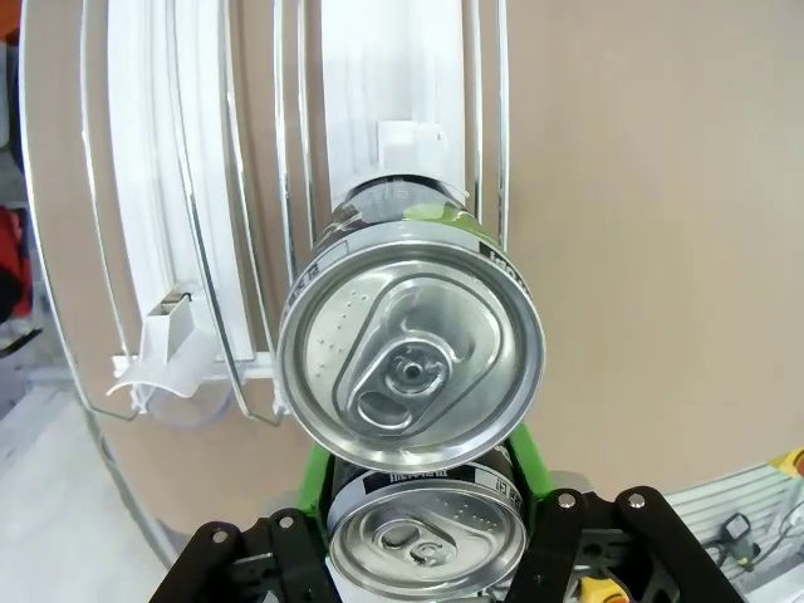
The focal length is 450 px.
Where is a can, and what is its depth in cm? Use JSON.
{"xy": [411, 354], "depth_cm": 9.0}
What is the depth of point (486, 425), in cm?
9.7
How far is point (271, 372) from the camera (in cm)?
25.1
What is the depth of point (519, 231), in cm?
23.0
